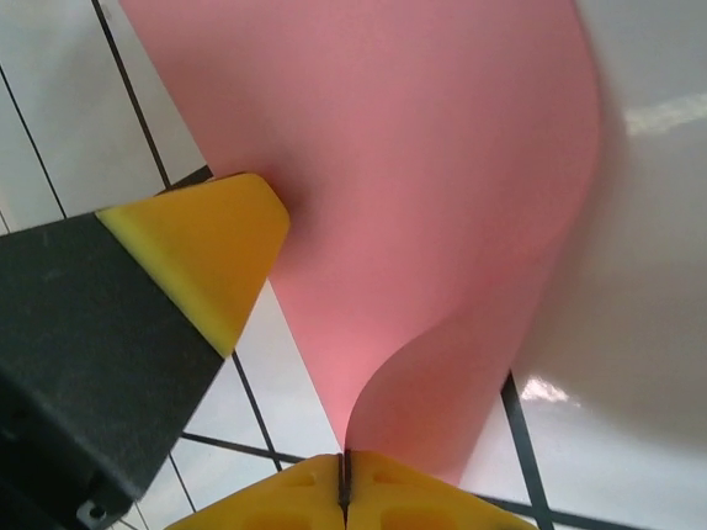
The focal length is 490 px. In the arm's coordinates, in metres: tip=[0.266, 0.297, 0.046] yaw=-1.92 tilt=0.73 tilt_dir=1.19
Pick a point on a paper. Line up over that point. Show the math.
Paper: pixel (421, 185)
Spot straight below the gripper: (437, 400)
Error right in the picture ≈ -0.007 m
Error up in the picture ≈ 0.049 m
Picture right, in the arm's axes = (cos(yaw), sin(yaw)) = (cos(-1.92), sin(-1.92)) = (-0.342, -0.940)
Picture up, in the arm's axes = (-sin(yaw), cos(yaw)) = (0.940, -0.342)
Move = error right × picture right + error up × picture up = -0.007 × (-0.342, -0.940) + 0.049 × (0.940, -0.342) = (0.048, -0.010) m
Target = tip + move = (0.266, 0.297) + (0.048, -0.010) = (0.314, 0.287) m
Distance to move = √(0.048² + (-0.010)²) = 0.049 m
Lined up to begin with (within 0.02 m)? 0.049 ≥ 0.02, so no
